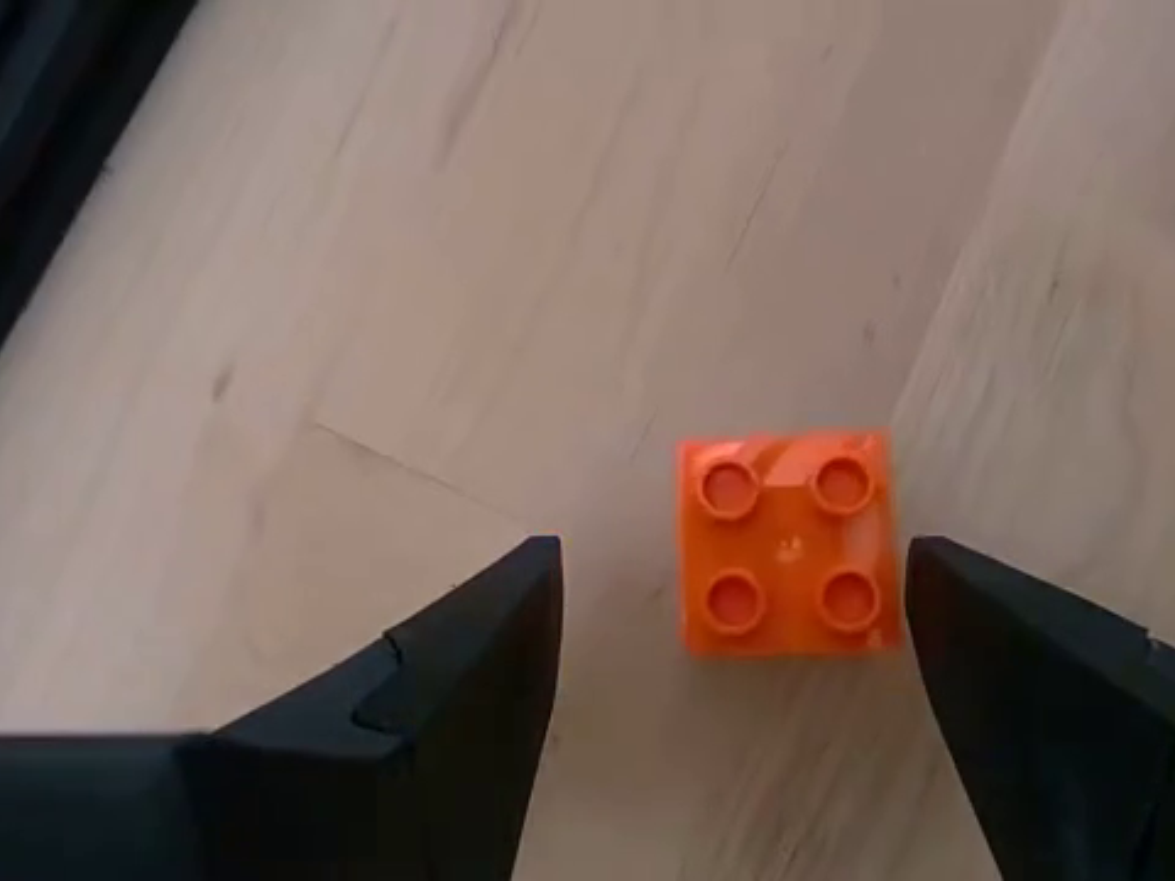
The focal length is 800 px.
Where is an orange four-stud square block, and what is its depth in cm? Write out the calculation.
Pixel: (789, 578)
Edges: (786, 437), (792, 653)
Size in the image = √((792 − 786)² + (653 − 437)²) = 216 px
Actual size ≈ 3.0 cm
Depth = focal length × actual size ÷ size in the image = 800 × 3.0 ÷ 216 = 11.1 cm
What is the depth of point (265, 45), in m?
0.15
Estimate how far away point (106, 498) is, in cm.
14.2
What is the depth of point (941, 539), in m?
0.10
